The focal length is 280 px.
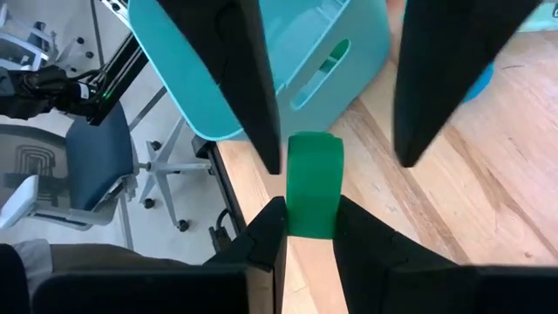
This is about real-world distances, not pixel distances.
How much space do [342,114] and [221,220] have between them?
0.183 metres

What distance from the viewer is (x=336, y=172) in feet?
0.296

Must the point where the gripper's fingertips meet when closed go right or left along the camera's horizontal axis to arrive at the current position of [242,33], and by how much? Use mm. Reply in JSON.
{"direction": "left", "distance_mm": 19}

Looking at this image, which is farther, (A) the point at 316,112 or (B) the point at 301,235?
(A) the point at 316,112

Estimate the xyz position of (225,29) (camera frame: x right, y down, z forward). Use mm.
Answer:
(-12, -28, 61)

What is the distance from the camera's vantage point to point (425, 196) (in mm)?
231

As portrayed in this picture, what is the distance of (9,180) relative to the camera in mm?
1190

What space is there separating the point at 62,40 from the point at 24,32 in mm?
305

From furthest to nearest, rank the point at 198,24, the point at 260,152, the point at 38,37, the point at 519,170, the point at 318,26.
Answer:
the point at 38,37 > the point at 318,26 > the point at 519,170 > the point at 260,152 > the point at 198,24

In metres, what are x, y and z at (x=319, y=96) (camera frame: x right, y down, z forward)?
(0.030, -0.050, 0.223)

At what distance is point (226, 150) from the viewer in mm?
369

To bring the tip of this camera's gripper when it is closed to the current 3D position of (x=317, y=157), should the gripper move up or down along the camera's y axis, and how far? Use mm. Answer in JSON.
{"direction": "up", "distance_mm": 19}

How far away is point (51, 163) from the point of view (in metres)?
1.345

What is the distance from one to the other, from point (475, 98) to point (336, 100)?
0.356 ft

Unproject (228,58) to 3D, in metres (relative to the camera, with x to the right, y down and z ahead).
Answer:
(-0.012, -0.023, 0.065)

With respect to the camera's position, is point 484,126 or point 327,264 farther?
point 327,264

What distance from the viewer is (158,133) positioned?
6.223 feet

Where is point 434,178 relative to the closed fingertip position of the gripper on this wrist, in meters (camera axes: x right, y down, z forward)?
(0.115, -0.003, 0.120)

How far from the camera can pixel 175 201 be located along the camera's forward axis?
1614 mm

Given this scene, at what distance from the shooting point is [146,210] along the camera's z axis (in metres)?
1.766

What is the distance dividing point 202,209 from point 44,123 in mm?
1152

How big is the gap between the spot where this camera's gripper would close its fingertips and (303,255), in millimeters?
193

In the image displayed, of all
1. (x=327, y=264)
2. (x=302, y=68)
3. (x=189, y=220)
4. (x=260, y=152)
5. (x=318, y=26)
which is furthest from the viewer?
(x=189, y=220)

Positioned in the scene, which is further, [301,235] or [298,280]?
[298,280]

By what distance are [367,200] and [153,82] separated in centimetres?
212.6

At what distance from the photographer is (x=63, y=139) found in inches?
56.98

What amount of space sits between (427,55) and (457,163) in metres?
0.182
